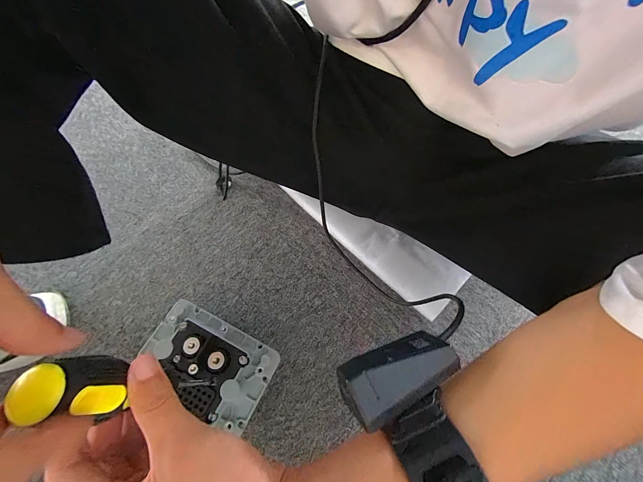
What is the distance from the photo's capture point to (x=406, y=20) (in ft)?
0.680

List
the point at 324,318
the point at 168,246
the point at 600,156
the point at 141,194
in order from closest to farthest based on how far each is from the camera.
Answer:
the point at 600,156
the point at 324,318
the point at 168,246
the point at 141,194

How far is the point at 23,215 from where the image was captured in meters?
0.233

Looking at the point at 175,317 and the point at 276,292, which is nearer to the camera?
the point at 175,317

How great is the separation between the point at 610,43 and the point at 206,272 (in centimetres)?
45.6

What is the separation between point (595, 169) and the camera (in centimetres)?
21.8

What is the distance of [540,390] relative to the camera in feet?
0.494

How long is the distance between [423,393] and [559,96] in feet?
0.628

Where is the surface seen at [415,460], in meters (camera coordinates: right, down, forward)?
(0.049, 0.115, 0.145)

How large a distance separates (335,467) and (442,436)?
2.43 inches

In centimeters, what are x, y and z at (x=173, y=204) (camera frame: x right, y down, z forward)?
(-25.9, -6.4, 48.2)

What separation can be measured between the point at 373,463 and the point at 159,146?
23.89 inches

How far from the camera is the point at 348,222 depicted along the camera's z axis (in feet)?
1.432

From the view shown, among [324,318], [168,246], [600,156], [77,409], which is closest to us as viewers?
[77,409]

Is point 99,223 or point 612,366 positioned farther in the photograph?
point 99,223

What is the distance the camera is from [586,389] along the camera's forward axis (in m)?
0.144

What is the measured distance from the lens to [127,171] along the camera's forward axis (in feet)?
1.685

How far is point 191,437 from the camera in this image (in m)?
0.146

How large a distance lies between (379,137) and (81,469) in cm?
53.4

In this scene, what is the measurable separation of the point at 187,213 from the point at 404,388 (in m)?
0.439

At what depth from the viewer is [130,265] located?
427 millimetres

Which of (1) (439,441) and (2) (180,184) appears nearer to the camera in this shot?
(1) (439,441)

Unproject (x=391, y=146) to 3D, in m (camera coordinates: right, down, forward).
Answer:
(0.079, -0.106, 0.312)
